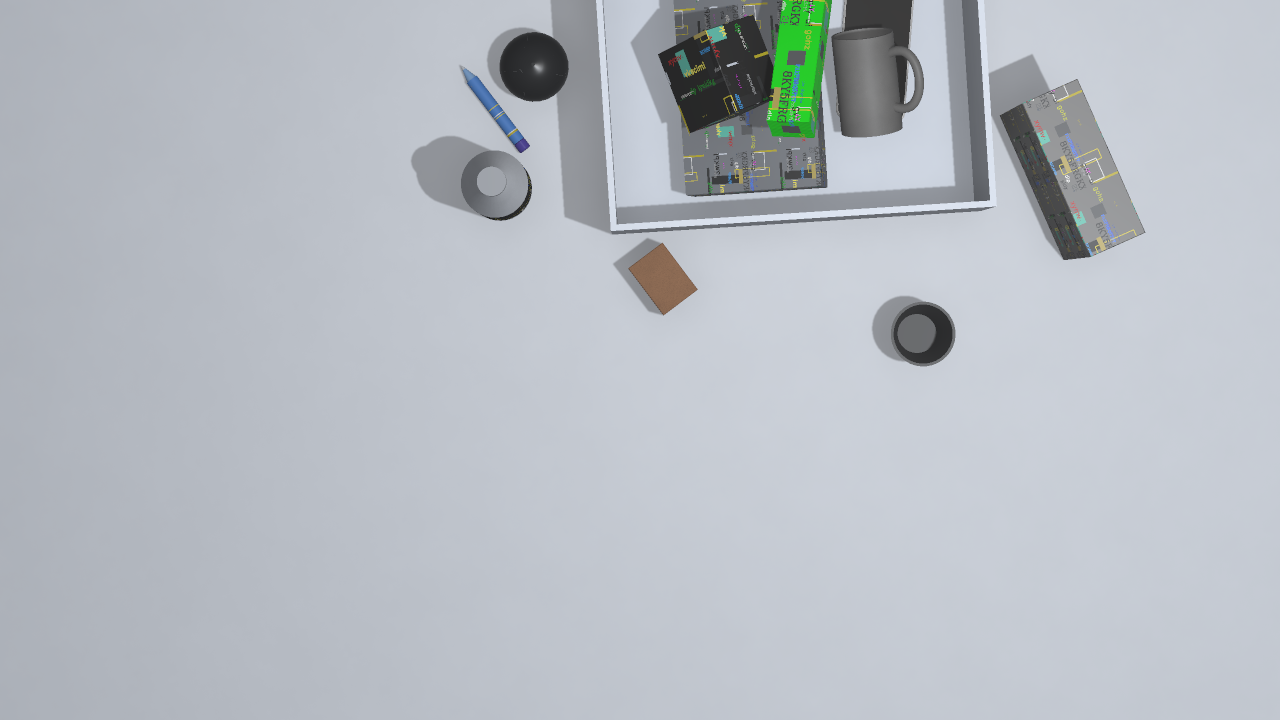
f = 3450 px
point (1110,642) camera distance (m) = 3.7
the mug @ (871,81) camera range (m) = 3.7
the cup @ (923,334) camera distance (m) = 3.7
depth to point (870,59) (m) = 3.6
